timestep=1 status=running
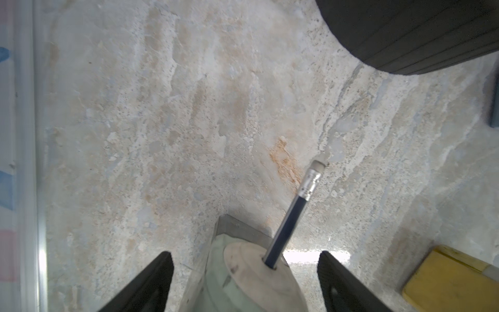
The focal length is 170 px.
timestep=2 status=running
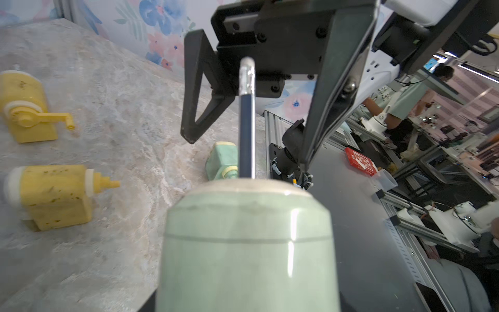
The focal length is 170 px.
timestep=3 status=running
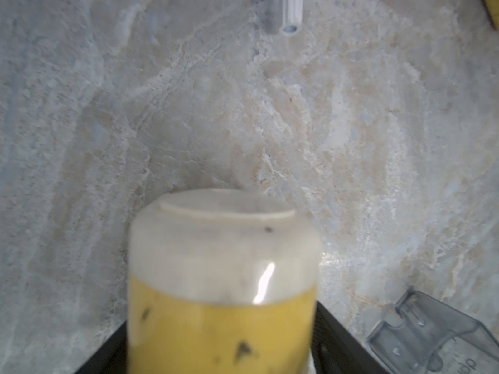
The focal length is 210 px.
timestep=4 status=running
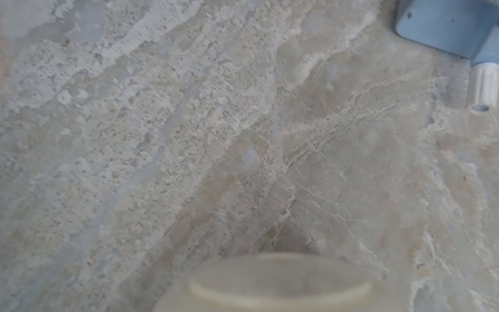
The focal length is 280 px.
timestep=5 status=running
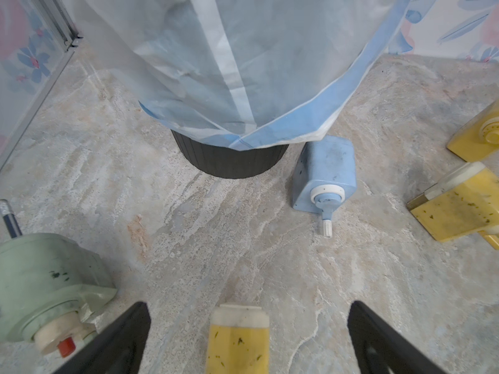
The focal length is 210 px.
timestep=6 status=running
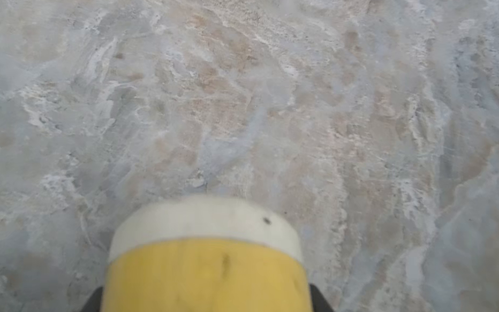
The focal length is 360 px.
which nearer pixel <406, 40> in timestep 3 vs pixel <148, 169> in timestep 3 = pixel <148, 169> in timestep 3
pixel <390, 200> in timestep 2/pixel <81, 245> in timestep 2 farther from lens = pixel <390, 200> in timestep 2
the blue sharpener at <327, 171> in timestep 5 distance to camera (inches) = 8.7
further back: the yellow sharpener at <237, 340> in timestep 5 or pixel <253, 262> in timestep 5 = pixel <253, 262> in timestep 5
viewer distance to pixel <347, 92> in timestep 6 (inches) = 8.4
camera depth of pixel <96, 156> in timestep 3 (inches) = 4.0
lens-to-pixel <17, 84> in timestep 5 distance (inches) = 14.8
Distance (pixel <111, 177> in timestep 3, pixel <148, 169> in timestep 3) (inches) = 0.7
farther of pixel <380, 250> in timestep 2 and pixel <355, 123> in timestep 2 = pixel <355, 123> in timestep 2
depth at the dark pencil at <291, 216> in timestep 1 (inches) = 3.4
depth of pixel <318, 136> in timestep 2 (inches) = 4.3
